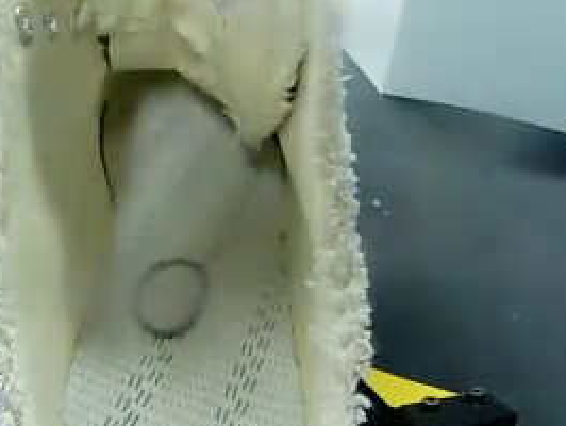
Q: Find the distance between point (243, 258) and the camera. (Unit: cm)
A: 14.6 cm
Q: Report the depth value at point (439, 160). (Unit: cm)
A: 26.4 cm
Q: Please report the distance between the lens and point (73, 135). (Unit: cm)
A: 12.5 cm
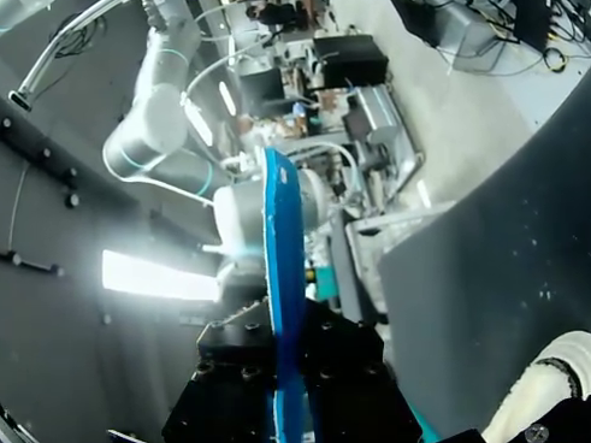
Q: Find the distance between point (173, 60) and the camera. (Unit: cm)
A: 44.6 cm
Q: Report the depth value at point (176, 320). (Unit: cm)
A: 341.3 cm
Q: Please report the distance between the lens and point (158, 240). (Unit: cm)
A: 334.1 cm
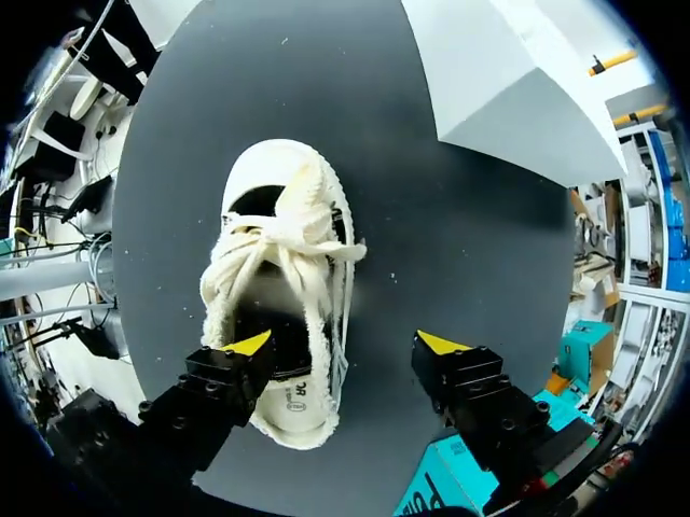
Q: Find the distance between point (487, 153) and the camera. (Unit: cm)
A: 20.4 cm
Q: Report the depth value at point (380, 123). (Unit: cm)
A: 19.1 cm
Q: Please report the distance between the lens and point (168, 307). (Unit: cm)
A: 17.3 cm
